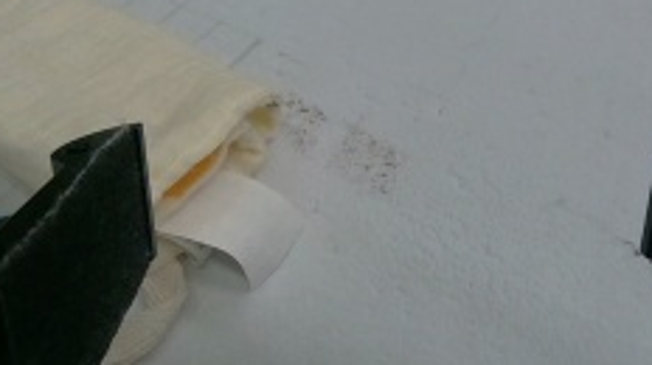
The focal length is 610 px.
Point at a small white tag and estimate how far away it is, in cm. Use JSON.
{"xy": [237, 217], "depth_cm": 17.4}
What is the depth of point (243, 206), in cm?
17.8
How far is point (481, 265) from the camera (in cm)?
18.2
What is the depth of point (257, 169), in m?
0.200
